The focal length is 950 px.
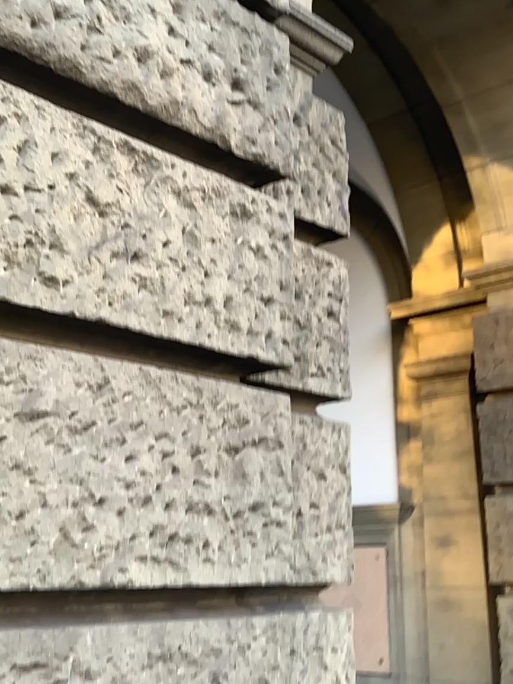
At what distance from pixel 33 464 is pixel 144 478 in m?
0.26

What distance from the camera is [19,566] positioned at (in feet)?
5.70

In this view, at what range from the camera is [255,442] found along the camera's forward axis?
2.25 meters

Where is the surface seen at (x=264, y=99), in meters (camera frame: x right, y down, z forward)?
(0.02, -0.64, 2.47)

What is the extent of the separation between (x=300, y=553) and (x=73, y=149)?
112 cm

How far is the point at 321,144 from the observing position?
2879mm

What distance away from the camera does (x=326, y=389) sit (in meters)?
2.71

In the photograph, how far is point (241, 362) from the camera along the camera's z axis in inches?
88.6

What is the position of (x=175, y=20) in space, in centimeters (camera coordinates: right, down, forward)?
(-20, -77, 224)

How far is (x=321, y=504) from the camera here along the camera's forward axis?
2585 millimetres

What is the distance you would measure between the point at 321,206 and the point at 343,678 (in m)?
1.31

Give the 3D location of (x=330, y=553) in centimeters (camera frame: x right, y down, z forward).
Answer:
(20, 57, 260)

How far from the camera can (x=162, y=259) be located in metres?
2.09

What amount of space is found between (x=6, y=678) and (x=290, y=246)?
1.27 metres

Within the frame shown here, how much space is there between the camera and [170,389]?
2066 mm

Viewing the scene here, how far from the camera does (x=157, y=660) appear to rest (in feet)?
6.34
